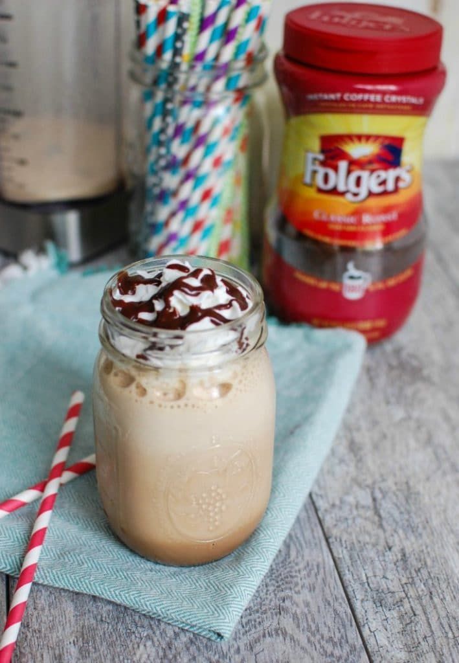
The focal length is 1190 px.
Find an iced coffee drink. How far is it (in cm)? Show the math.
Location: (184, 408)
Endpoints: (182, 259), (184, 564)
Size in the image = √((184 − 182)² + (564 − 259)²) = 305 px
Actual size ≈ 13.4 cm
Depth = focal length × actual size / size in the image = 1190 × 13.4 / 305 = 52.3 cm
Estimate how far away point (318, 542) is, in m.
0.570
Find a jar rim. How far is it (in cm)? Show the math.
Location: (187, 336)
Endpoints: (102, 323), (264, 313)
Size in the image = √((264 − 102)² + (323 − 313)²) = 162 px
Actual size ≈ 7.0 cm
Depth = focal length × actual size / size in the image = 1190 × 7.0 / 162 = 51.4 cm
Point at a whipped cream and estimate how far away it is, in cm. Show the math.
Location: (179, 297)
Endpoints: (111, 294), (252, 302)
Size in the image = √((252 − 111)² + (302 − 294)²) = 141 px
Actual size ≈ 6.2 cm
Depth = focal length × actual size / size in the image = 1190 × 6.2 / 141 = 52.3 cm
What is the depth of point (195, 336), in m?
0.500
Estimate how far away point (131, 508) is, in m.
0.532
